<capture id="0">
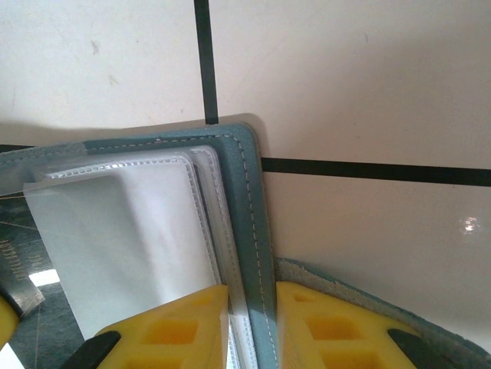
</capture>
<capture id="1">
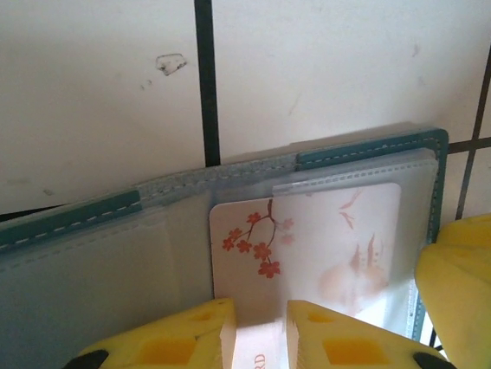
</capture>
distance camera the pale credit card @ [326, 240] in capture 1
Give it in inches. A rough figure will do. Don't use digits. four inches
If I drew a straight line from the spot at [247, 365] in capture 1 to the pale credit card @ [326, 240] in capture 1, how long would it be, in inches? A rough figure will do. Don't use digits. two inches
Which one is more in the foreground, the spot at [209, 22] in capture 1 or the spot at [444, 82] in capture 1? the spot at [209, 22] in capture 1
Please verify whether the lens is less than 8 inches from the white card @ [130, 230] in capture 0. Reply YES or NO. YES
